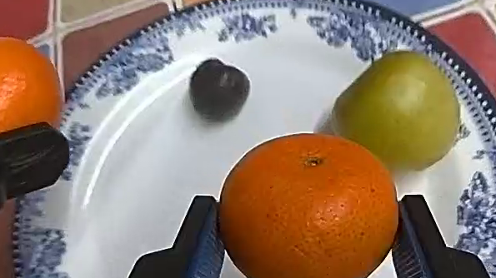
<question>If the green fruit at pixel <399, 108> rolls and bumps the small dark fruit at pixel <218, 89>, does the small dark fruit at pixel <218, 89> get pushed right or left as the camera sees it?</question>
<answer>Left.</answer>
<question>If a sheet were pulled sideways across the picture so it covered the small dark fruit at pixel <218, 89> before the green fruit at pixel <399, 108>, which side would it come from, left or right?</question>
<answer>Left.</answer>
